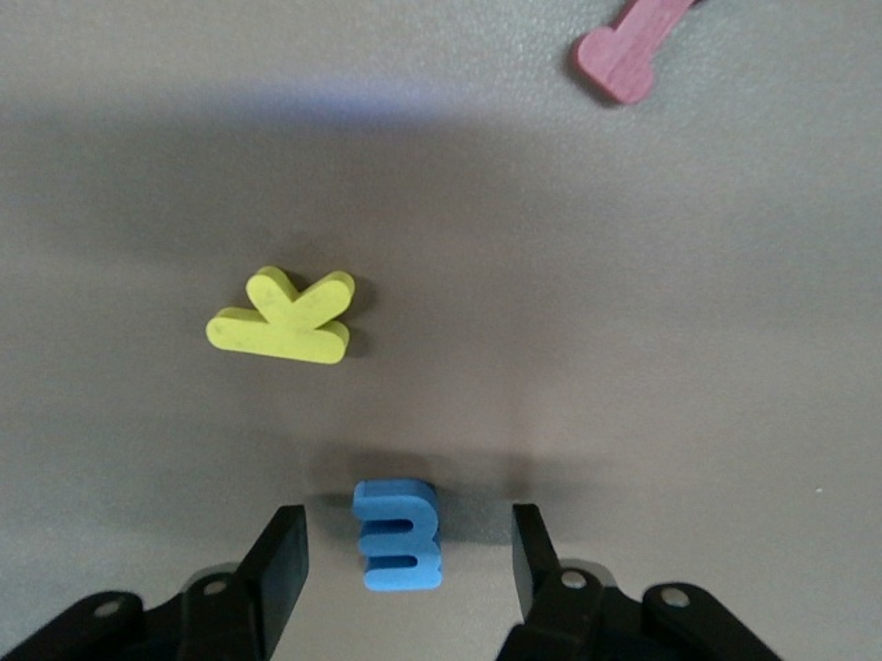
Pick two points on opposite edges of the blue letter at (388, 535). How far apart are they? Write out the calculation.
Actual size ≈ 2.2 cm
Edge pixels: (360, 538), (439, 532)
Size in the image = √((439 - 360)² + (538 - 532)²) = 79 px
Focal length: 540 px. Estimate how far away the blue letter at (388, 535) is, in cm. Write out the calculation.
Depth = focal length · actual size / size in the image = 540 · 2.2 / 79 = 15.0 cm
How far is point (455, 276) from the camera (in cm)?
12.9
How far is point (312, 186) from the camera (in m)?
0.121
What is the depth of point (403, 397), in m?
0.142
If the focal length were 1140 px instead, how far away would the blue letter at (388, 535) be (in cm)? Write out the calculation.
Depth = focal length · actual size / size in the image = 1140 · 2.2 / 79 = 31.7 cm
